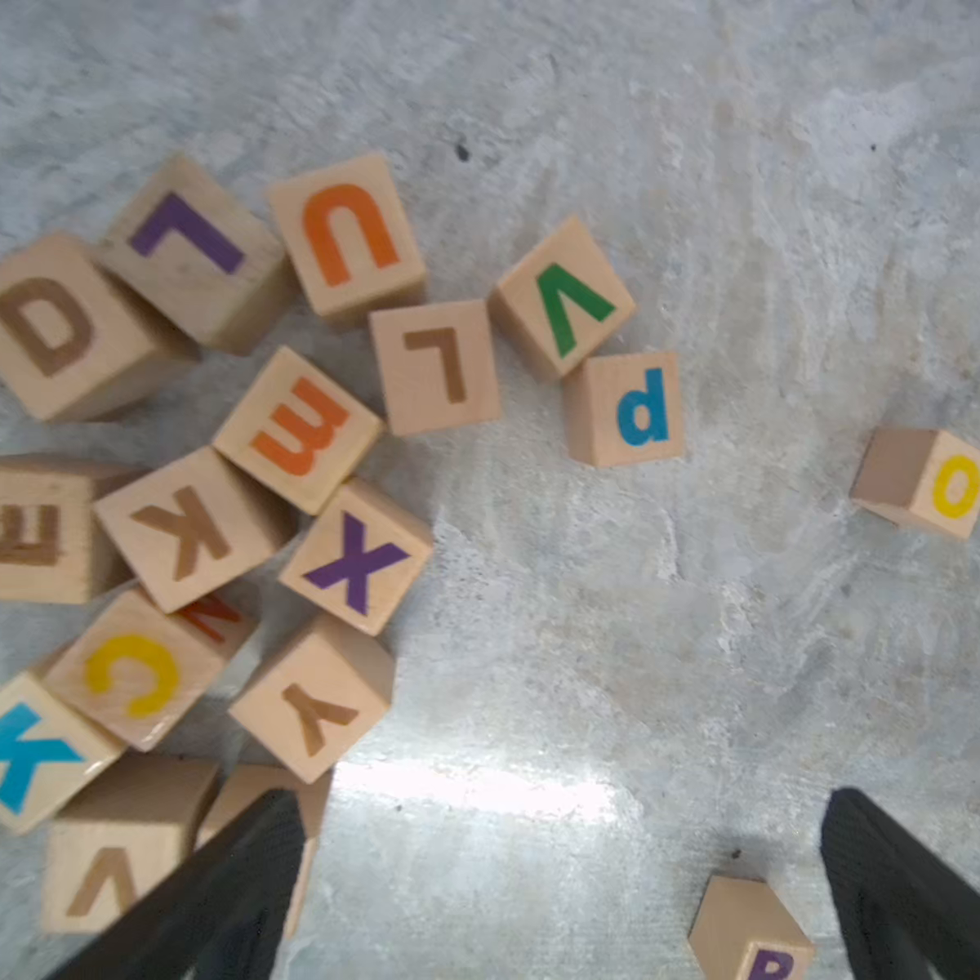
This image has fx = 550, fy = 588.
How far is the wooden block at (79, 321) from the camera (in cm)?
11.9
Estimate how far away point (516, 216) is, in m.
0.173
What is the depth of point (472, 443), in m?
0.179
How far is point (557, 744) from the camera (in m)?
0.201
